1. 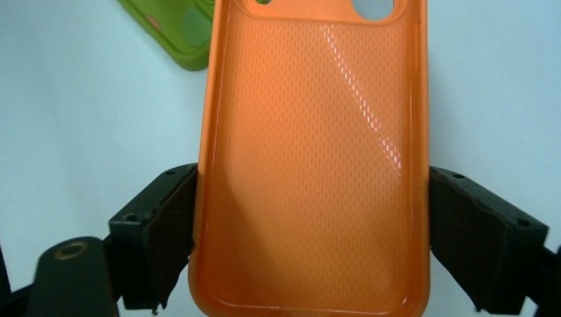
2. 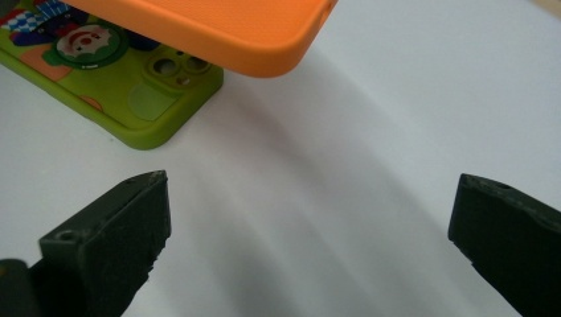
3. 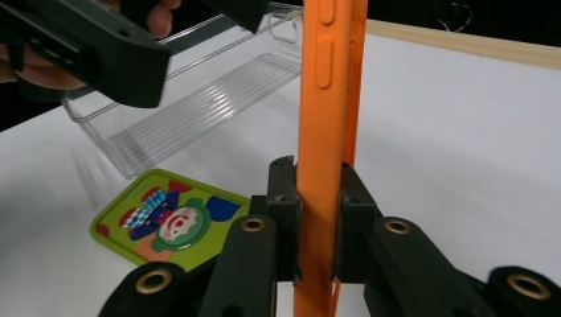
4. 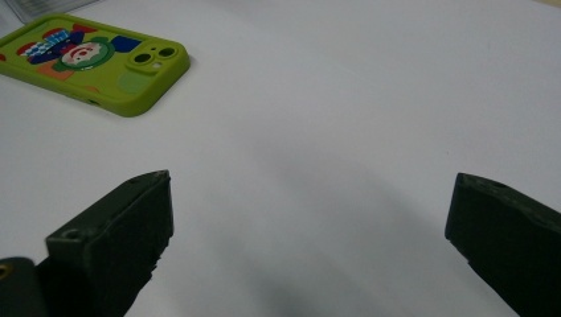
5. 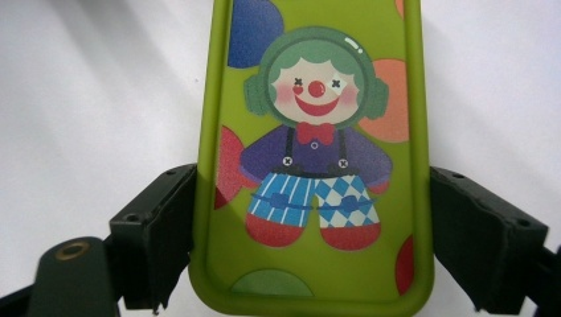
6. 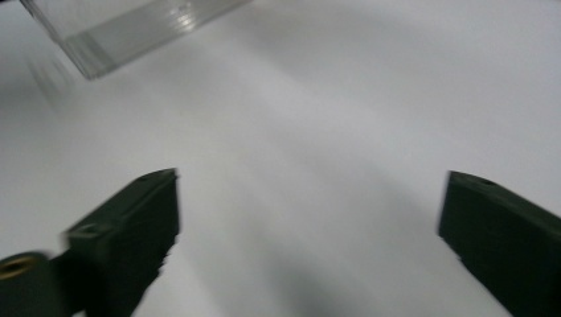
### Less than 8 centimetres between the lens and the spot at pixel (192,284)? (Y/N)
N.

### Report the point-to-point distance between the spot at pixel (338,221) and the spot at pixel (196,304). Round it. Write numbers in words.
Eight centimetres.

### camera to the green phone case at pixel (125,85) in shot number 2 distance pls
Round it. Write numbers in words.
Sixteen centimetres.

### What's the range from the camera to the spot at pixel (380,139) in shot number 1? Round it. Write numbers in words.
Nine centimetres.

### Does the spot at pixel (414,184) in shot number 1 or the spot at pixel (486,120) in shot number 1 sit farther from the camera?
The spot at pixel (486,120) in shot number 1.

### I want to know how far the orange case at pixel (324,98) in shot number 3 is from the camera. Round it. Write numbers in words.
Seven centimetres.

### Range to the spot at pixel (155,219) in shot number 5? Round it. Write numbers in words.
Six centimetres.

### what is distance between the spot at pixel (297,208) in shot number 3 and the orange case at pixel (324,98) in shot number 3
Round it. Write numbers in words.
Three centimetres.

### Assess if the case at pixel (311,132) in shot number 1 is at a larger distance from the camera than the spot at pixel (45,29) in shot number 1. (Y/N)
N.

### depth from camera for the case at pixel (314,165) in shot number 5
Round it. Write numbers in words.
Eight centimetres.

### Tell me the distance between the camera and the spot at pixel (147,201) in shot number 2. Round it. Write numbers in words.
Seven centimetres.

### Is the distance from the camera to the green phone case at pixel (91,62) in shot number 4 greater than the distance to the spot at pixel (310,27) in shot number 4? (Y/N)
N.

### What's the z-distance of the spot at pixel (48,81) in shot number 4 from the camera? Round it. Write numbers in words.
Twenty-one centimetres.

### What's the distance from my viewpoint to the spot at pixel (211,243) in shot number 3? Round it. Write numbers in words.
Twenty centimetres.

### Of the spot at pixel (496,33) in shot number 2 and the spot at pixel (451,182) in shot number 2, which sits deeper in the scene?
The spot at pixel (496,33) in shot number 2.

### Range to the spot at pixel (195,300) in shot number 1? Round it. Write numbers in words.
Eight centimetres.

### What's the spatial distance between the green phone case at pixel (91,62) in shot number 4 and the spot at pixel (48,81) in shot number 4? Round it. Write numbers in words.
Three centimetres.

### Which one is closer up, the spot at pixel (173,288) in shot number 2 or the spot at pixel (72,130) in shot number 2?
The spot at pixel (173,288) in shot number 2.

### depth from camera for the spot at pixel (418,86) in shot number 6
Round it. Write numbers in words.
Twenty-one centimetres.

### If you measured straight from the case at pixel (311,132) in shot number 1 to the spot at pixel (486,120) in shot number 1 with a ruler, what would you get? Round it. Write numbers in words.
Fourteen centimetres.

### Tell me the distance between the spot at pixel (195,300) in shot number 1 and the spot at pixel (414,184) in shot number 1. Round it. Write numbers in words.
Seven centimetres.

